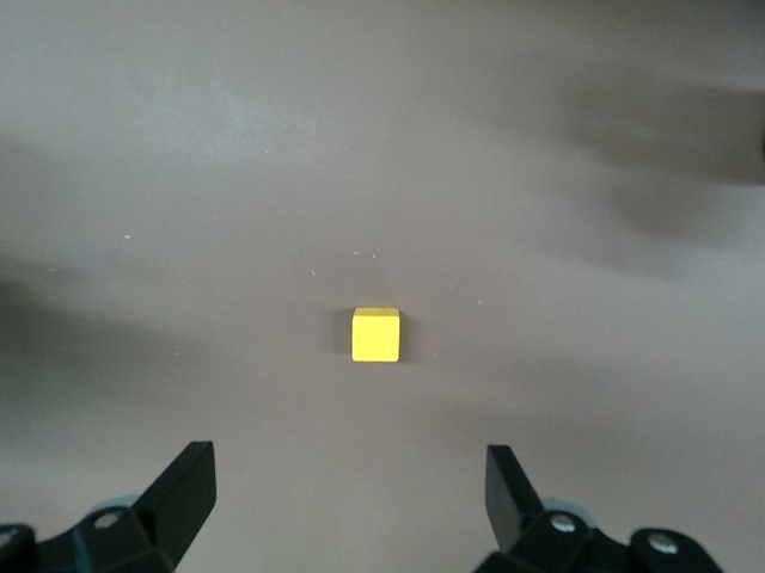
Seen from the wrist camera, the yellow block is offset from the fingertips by 0.004 m right.
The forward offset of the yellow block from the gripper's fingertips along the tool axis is 0.320 m.
